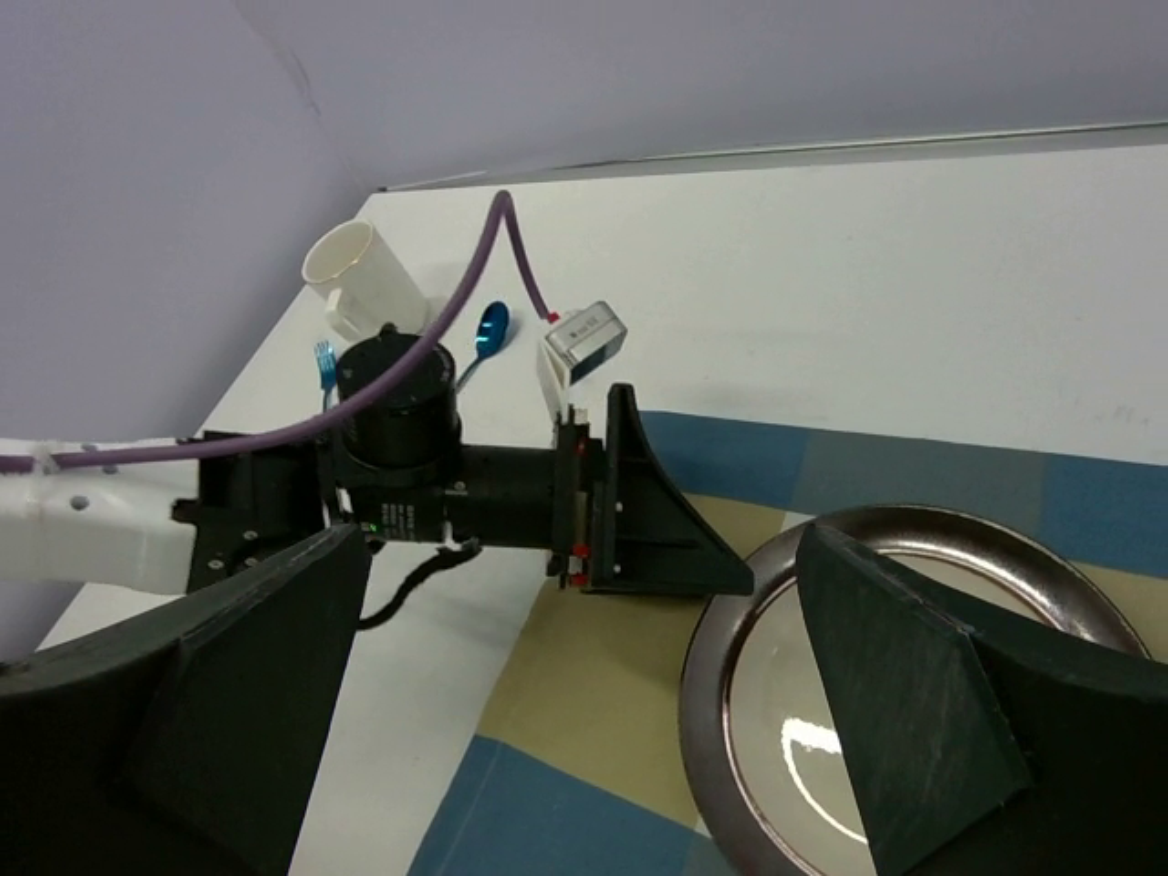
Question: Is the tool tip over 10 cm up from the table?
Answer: Yes

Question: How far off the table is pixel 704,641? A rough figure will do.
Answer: Approx. 3 cm

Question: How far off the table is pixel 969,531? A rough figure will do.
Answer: Approx. 3 cm

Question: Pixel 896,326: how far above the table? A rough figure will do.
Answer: Approx. 0 cm

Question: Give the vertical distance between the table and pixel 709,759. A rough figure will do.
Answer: Approx. 2 cm

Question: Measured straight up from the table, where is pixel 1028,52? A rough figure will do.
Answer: Approx. 6 cm

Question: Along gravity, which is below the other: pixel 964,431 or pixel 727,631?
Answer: Pixel 964,431

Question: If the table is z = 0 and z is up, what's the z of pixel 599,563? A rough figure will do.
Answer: Approx. 14 cm

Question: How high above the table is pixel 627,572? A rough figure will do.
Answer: Approx. 12 cm

